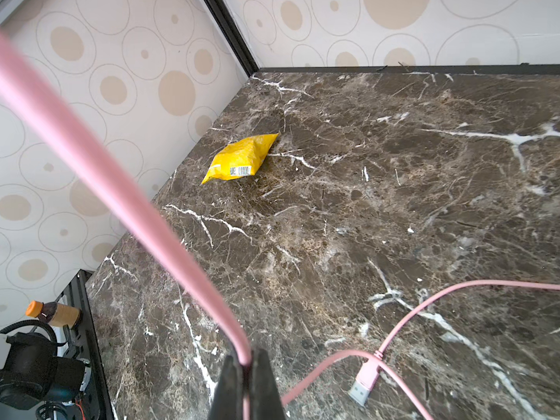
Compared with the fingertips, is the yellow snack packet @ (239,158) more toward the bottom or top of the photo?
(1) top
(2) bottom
(1) top
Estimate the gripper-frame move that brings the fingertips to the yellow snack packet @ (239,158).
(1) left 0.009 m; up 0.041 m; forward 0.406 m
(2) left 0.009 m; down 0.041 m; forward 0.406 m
(2) left 0.009 m; down 0.041 m; forward 0.406 m
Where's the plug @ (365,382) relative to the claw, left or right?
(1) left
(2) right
(2) right
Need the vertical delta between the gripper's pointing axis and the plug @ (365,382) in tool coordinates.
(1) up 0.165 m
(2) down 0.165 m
(2) down 0.165 m
